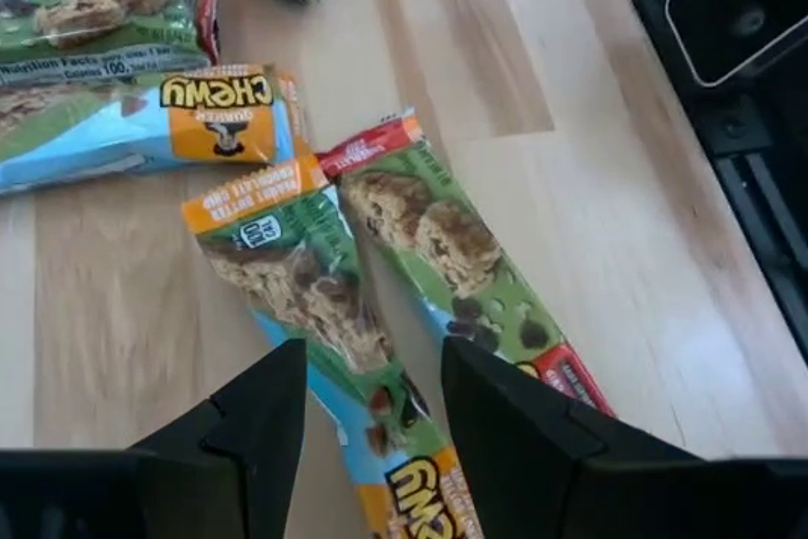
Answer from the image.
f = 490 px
1. I want to know how far the Chewy granola bar at <405, 197> is from the camera. I need it in inches. A rough figure will do.
6 inches
2. What would it take, sideways and vertically, for the arm to point at the Chewy granola bar at <405, 197>? I need it in inches. A rough figure will do.
right 0 inches and up 1 inch
